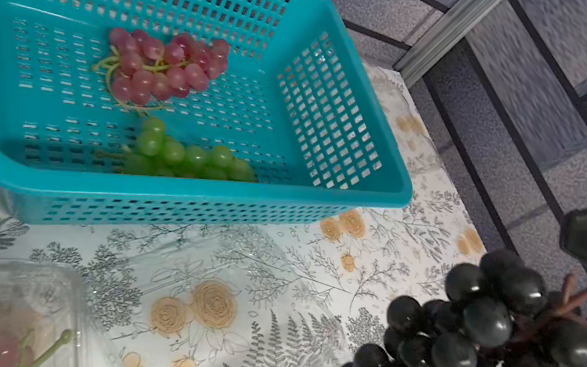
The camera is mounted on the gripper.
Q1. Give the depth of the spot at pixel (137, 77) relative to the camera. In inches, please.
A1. About 14.8 in

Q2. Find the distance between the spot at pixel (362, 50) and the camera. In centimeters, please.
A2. About 79.2 cm

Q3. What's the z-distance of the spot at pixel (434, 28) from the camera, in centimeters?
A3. About 80.8 cm

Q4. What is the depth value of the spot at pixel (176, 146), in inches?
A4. About 13.6 in

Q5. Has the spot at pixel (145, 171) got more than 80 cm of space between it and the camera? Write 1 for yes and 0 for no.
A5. 0

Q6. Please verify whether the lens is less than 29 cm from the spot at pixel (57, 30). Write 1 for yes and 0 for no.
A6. 0

